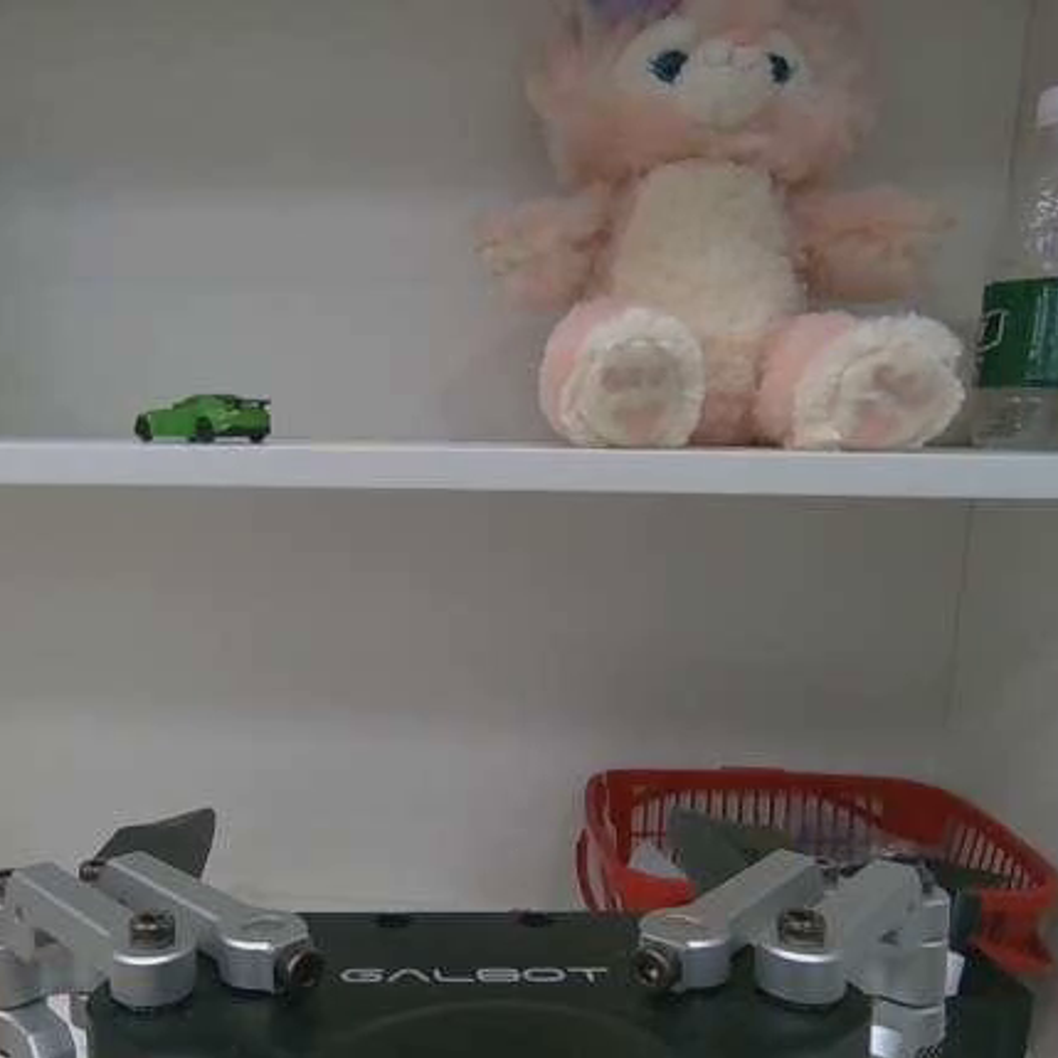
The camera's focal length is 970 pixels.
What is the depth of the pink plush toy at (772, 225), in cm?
50.5
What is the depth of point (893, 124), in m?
0.604
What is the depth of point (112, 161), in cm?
64.8
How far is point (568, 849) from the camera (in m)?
0.712
